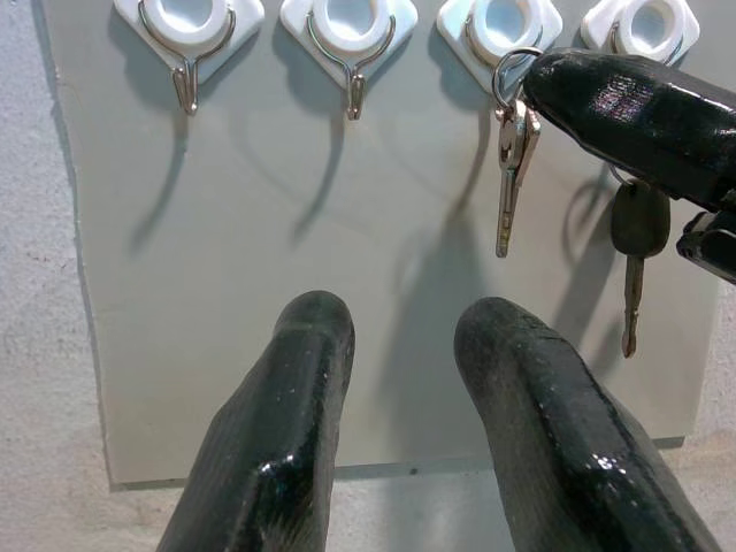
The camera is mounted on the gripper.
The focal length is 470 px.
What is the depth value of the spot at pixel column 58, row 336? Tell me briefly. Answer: The spot at pixel column 58, row 336 sits about 19.7 cm away.
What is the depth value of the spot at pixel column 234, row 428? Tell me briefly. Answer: The spot at pixel column 234, row 428 sits about 6.1 cm away.
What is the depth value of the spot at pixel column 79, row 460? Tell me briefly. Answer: The spot at pixel column 79, row 460 sits about 20.9 cm away.
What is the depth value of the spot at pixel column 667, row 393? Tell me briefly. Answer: The spot at pixel column 667, row 393 sits about 24.9 cm away.
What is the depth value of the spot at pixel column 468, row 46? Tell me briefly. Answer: The spot at pixel column 468, row 46 sits about 19.6 cm away.
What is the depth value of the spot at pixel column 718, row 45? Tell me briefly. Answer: The spot at pixel column 718, row 45 sits about 21.2 cm away.
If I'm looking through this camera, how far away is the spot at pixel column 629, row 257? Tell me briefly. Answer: The spot at pixel column 629, row 257 sits about 20.8 cm away.
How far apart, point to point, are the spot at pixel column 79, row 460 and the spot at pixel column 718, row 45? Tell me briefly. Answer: About 34.4 cm, straight-line.
